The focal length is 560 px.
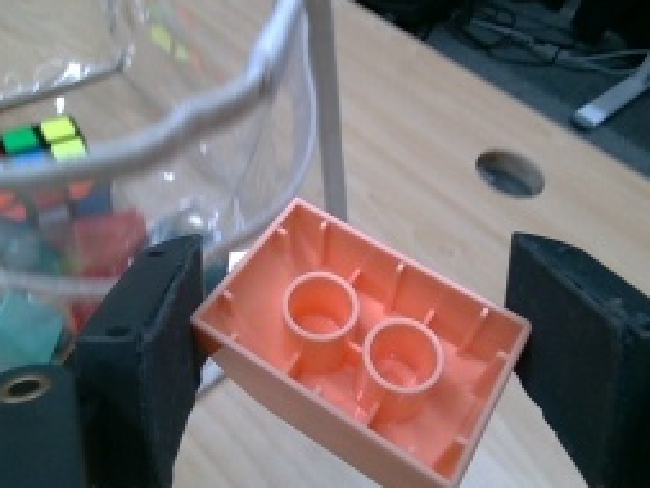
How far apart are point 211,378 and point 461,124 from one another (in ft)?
0.901

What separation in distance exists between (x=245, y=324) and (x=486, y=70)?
1778 mm

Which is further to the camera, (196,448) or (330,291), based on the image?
(196,448)

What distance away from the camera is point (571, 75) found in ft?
5.793

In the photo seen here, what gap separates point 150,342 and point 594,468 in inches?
2.36

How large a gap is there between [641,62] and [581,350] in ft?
6.898

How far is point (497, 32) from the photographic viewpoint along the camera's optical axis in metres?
1.862

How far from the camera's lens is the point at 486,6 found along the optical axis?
195.9 cm

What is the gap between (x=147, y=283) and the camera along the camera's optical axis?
0.263 feet

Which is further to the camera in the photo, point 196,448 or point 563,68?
point 563,68

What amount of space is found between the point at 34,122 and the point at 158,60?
0.107 meters

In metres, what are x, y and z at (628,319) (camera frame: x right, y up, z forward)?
(0.038, -0.009, 0.071)

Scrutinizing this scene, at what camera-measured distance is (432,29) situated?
1809 millimetres

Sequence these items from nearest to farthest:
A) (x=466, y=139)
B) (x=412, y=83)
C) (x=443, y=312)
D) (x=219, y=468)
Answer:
(x=443, y=312)
(x=219, y=468)
(x=466, y=139)
(x=412, y=83)

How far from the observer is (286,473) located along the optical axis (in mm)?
242

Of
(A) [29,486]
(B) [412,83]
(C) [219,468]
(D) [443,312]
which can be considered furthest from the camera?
(B) [412,83]

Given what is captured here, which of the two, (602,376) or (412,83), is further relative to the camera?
(412,83)

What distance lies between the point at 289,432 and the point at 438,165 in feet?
0.713

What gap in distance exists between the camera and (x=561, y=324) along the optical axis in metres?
0.082

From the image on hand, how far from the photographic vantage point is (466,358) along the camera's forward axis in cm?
9.4

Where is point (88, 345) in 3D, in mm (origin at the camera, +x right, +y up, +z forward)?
(-28, -12, 65)

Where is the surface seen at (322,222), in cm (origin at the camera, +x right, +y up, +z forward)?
(-0.1, 0.4, 9.6)

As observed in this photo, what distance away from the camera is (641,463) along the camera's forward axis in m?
0.073
